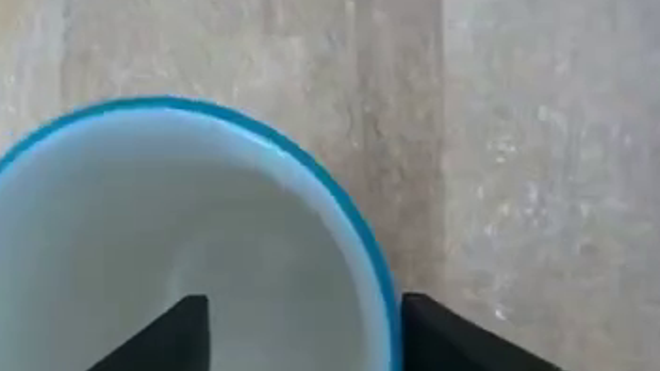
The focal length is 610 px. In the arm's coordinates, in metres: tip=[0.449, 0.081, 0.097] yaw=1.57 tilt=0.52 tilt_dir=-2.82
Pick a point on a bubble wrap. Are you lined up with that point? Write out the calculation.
Bubble wrap: pixel (549, 55)
Where the gripper would land: (339, 314)
Error right in the image ≈ 0.070 m
Error up in the image ≈ 0.083 m
Image right, in the arm's axes = (cos(yaw), sin(yaw)) = (cos(1.57), sin(1.57)) = (0.001, 1.000)
Image up, in the arm's axes = (-sin(yaw), cos(yaw)) = (-1.000, 0.001)
Move = error right * image right + error up * image up = 0.070 * (0.001, 1.000) + 0.083 * (-1.000, 0.001) = (-0.083, 0.070) m
New position = tip + move = (0.449, 0.081) + (-0.083, 0.070) = (0.366, 0.151) m
Length of the move = sqrt((-0.083)^2 + 0.070^2) = 0.109 m
Lined up (within 0.02 m)? 0.109 >= 0.02, so no
